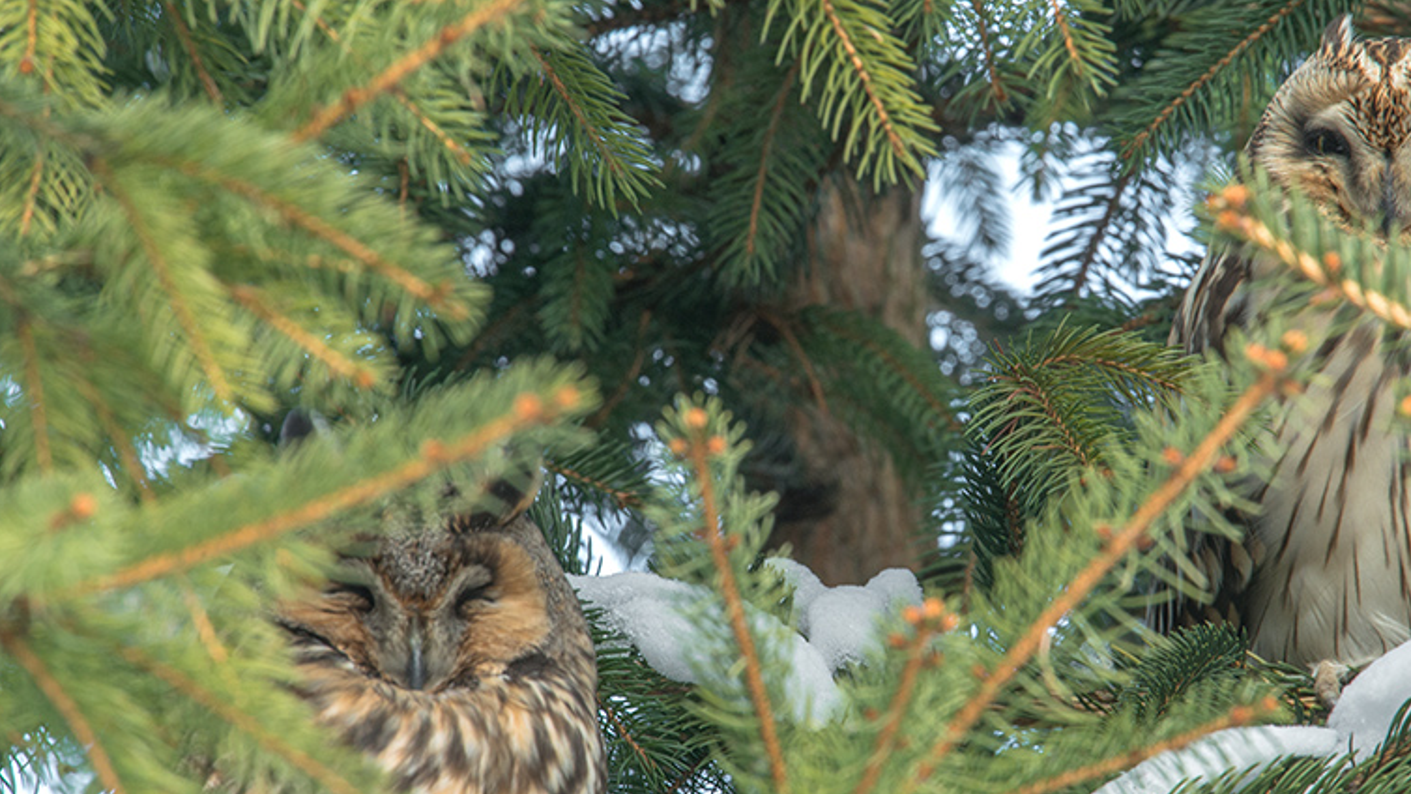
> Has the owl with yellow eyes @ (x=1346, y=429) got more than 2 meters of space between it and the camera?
Nope
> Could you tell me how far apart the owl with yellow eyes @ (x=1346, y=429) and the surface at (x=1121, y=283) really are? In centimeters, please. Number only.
15.7
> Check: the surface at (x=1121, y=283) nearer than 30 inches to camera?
Nope
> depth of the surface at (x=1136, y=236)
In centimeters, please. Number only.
111.8
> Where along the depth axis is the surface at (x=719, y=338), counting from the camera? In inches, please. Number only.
46.5
